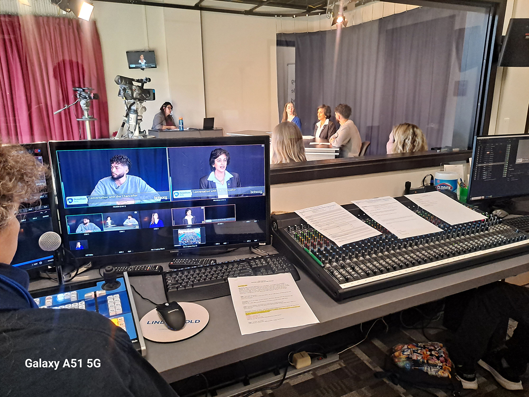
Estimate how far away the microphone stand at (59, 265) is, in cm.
108.2
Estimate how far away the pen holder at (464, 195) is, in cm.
179.3
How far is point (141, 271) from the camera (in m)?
1.13
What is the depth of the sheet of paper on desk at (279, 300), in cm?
93.6
